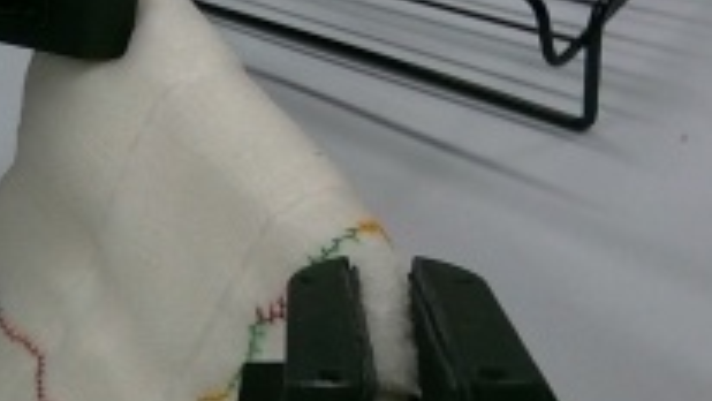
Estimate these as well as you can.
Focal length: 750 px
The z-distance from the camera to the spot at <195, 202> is 14.8cm.
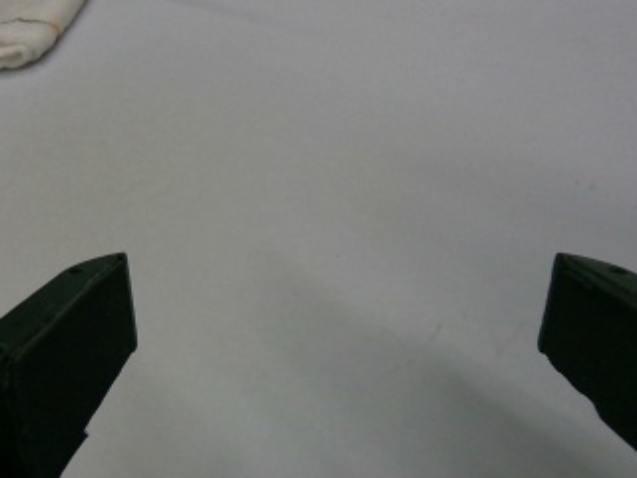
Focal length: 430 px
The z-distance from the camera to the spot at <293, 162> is 19.0cm.
